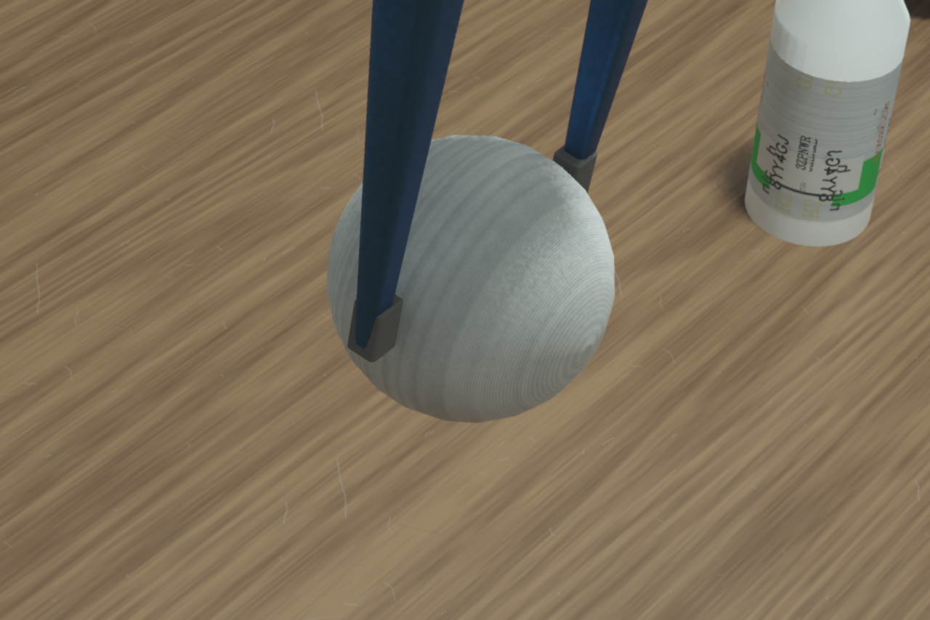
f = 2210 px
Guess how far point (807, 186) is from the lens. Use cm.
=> 99.2 cm
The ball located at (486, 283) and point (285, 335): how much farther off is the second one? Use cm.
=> 47.4 cm
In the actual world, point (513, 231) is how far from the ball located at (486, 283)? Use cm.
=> 1.3 cm
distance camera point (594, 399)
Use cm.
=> 93.1 cm
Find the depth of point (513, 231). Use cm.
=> 48.2 cm
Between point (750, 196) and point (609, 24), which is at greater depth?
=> Point (750, 196)
